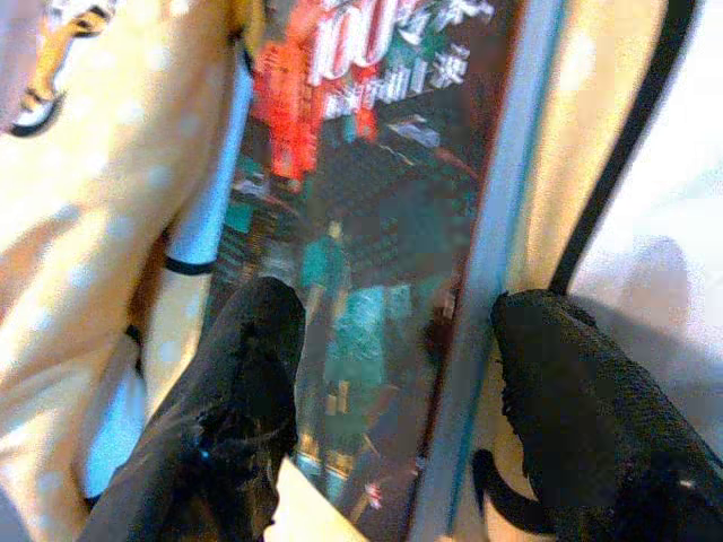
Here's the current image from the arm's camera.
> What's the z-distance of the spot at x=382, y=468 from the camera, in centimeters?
Looks like 11.1 cm.
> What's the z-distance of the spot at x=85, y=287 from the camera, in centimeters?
Looks like 22.0 cm.
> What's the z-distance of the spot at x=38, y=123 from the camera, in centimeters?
Looks like 21.8 cm.
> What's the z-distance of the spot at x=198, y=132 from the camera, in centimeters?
Looks like 22.0 cm.
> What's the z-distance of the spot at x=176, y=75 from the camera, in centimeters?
Looks like 20.7 cm.
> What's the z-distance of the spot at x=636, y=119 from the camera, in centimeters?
Looks like 8.6 cm.
